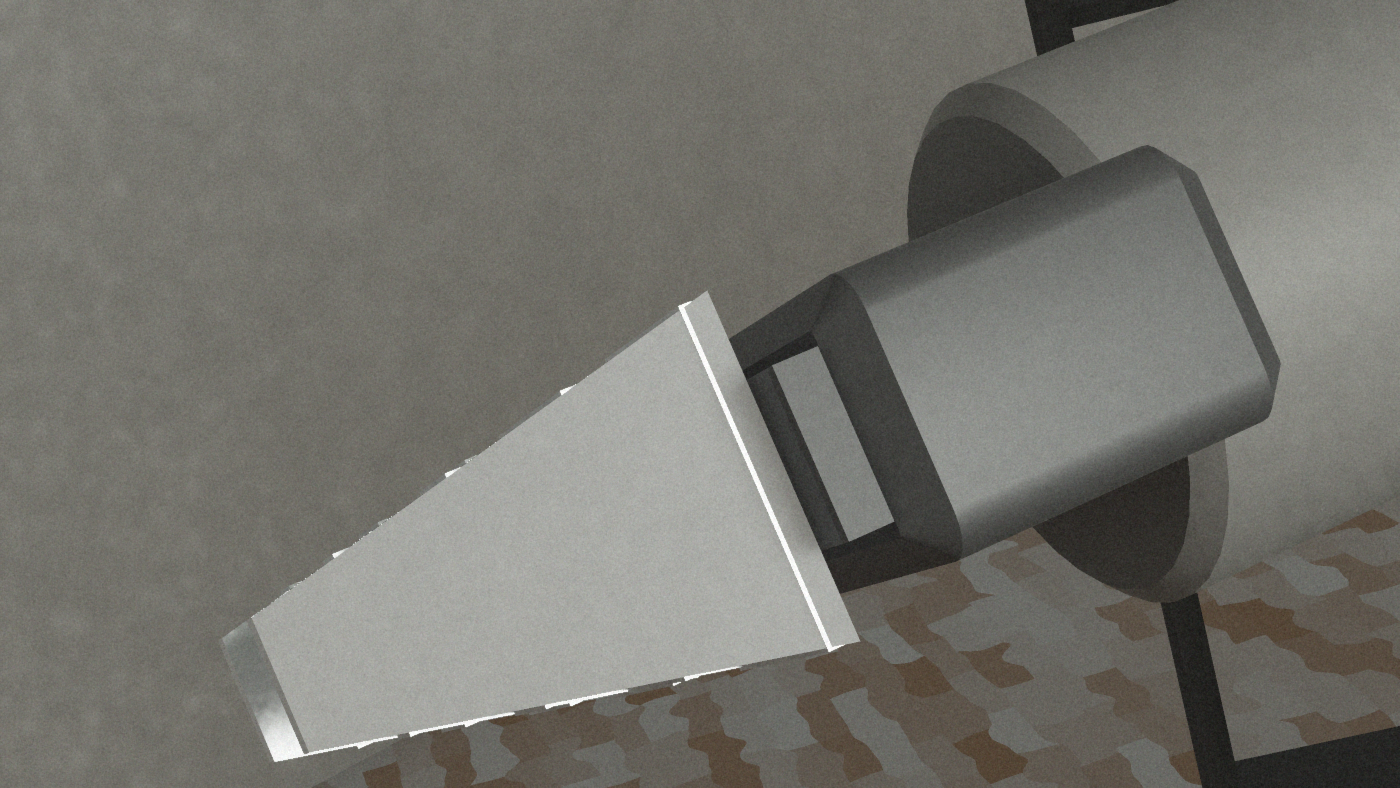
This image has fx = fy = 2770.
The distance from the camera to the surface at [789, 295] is 4.06 metres.
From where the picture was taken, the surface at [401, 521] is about 0.28 metres away.
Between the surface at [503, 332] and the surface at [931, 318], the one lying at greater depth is the surface at [503, 332].
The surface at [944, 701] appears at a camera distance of 3.28 metres.
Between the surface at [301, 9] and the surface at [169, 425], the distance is 0.56 metres.
